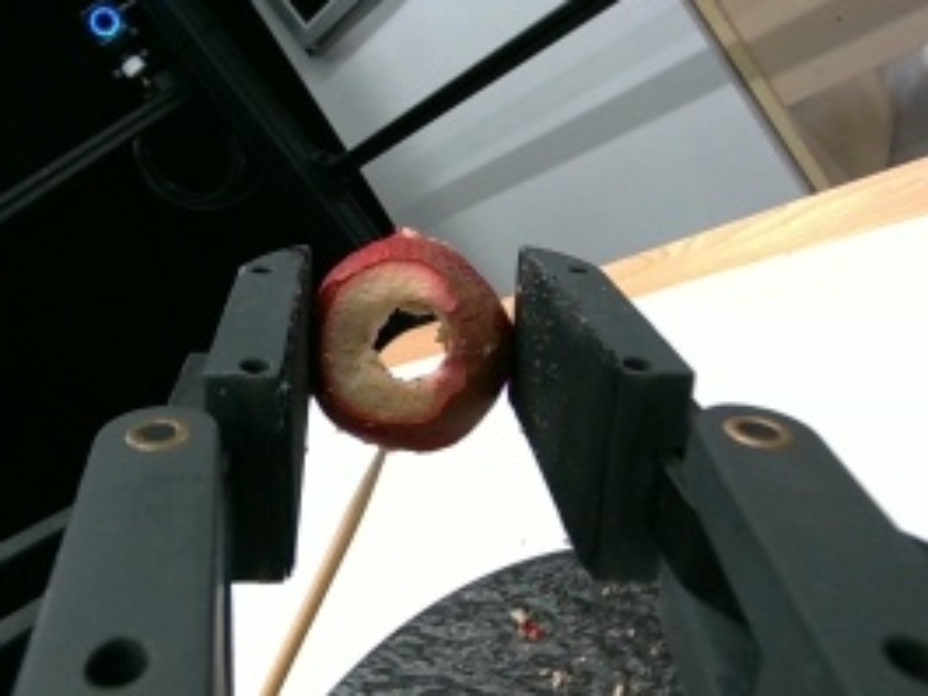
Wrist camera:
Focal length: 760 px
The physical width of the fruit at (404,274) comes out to 2.8 centimetres.
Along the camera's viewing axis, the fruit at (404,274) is 11.0 centimetres out.
